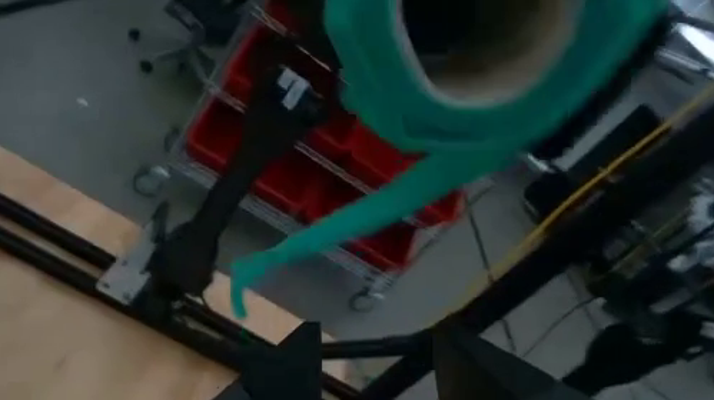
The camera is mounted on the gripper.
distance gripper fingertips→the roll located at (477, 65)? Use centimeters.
6.4 cm

